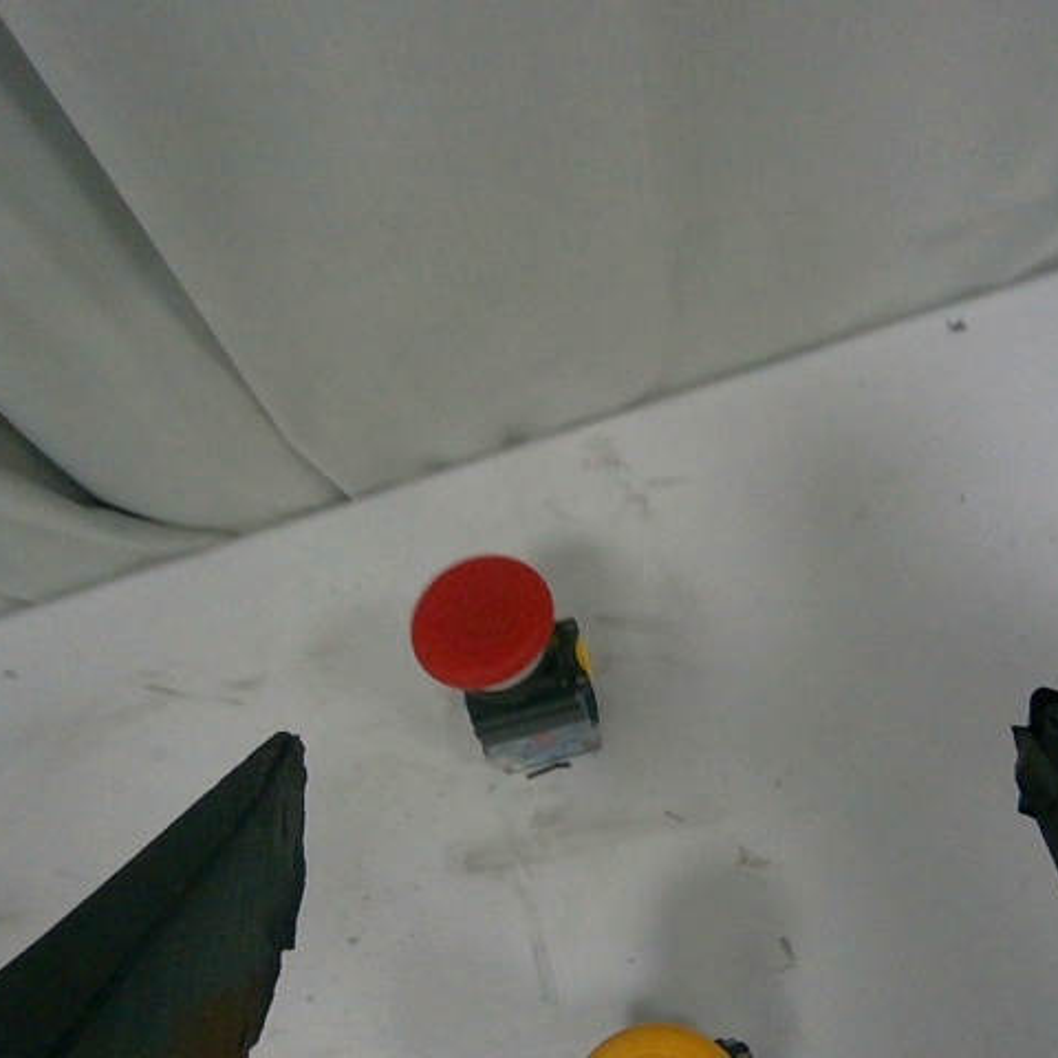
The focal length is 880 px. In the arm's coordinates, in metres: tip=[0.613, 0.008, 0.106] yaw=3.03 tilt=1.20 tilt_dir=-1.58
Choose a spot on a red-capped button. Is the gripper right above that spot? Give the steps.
Red-capped button: pixel (483, 618)
Going straight down, the gripper lands at: (741, 1014)
Offset right in the picture ≈ -0.049 m
Offset up in the picture ≈ 0.079 m
Picture right, in the arm's axes = (cos(yaw), sin(yaw)) = (cos(3.03), sin(3.03)) = (-0.994, 0.111)
Picture up, in the arm's axes = (-sin(yaw), cos(yaw)) = (-0.111, -0.994)
Move = offset right × picture right + offset up × picture up = -0.049 × (-0.994, 0.111) + 0.079 × (-0.111, -0.994) = (0.040, -0.084) m
New position = tip + move = (0.613, 0.008) + (0.040, -0.084) = (0.653, -0.076) m
Length of the move = √(0.040² + (-0.084)²) = 0.093 m
Lined up (within 0.02 m)? 0.093 ≥ 0.02, so no
